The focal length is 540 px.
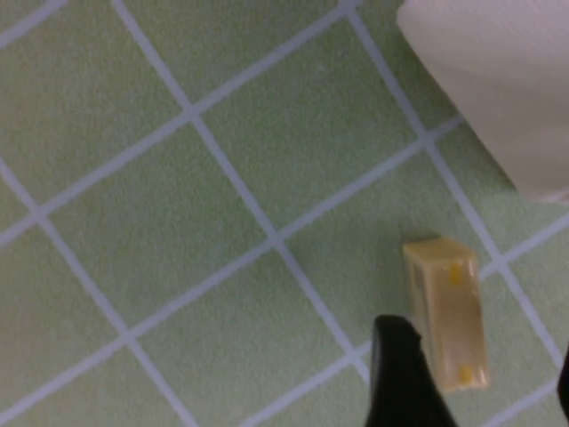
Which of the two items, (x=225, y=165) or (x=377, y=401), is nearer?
(x=377, y=401)

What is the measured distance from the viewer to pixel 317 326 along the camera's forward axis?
0.537 ft

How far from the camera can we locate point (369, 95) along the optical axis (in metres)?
0.154

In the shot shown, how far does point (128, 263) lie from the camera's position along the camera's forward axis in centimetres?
15.9

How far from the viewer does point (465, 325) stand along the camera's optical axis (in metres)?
0.136

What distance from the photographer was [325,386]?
165 millimetres

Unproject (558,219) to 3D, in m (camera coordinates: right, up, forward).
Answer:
(0.082, 0.000, 0.160)

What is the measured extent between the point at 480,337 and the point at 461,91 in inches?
2.56

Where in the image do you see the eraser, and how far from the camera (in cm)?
[448,311], 13.6 cm

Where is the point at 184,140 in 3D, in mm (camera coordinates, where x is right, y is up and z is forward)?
(-28, 23, 154)

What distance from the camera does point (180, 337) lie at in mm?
164

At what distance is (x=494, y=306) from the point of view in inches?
6.43

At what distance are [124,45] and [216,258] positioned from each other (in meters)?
0.065

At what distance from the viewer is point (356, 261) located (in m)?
0.161

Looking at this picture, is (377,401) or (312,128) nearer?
(377,401)

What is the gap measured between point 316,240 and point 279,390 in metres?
0.049

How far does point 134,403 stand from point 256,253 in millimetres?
61
